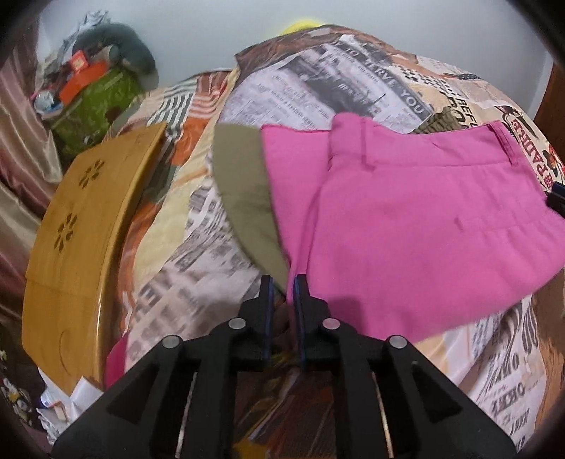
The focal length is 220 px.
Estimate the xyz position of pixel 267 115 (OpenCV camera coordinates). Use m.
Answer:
(-0.020, -0.136, 0.238)

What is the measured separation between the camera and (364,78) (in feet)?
0.824

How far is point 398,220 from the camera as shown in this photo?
4.41 inches

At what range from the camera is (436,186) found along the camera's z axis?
0.375 ft

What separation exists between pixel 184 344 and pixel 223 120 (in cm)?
27.4

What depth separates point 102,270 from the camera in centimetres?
19.4

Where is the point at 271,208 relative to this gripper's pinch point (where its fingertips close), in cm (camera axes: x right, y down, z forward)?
(-0.8, -4.8, 1.5)

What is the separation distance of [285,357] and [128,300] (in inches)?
9.05

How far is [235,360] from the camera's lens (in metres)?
0.063

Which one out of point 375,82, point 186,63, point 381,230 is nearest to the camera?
point 381,230

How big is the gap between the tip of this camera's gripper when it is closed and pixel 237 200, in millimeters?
63

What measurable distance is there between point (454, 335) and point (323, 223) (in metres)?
0.117

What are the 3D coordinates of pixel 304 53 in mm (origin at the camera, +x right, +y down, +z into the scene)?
(35, -286, 272)

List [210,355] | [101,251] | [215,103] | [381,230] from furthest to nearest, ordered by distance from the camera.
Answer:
[215,103] → [101,251] → [381,230] → [210,355]

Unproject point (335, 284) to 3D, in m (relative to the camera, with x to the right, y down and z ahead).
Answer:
(0.027, 0.030, 0.110)

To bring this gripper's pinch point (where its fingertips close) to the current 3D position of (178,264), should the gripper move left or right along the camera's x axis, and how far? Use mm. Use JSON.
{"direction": "left", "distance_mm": 69}

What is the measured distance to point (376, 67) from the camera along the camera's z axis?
24.4 centimetres

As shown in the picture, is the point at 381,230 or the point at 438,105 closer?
the point at 381,230

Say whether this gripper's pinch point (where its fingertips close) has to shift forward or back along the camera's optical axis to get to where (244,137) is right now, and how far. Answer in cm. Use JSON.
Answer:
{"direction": "forward", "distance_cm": 3.1}

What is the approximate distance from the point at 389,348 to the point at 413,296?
4.8cm

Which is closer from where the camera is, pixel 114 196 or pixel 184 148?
pixel 114 196

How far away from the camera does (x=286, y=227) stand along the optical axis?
0.130 m

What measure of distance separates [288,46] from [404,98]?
22.1 centimetres

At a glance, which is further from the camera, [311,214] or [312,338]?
[311,214]

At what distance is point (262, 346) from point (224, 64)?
1310 millimetres

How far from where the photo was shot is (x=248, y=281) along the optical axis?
0.128m

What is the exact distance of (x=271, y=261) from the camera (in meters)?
0.130
